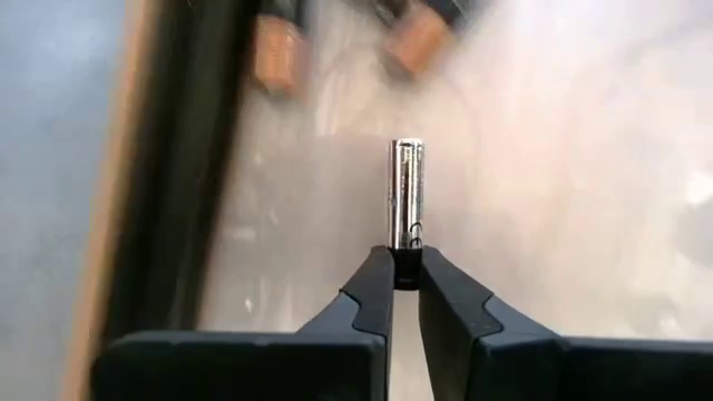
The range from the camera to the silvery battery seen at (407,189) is 11 centimeters.
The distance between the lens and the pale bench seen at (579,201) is 12 centimeters.
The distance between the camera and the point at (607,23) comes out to 11 centimeters.
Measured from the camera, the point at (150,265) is 10 centimeters away.
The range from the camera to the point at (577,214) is 12 centimeters.
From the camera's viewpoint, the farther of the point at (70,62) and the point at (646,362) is the point at (70,62).
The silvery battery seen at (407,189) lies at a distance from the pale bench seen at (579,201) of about 6 centimeters.
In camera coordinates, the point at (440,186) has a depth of 11 centimeters.
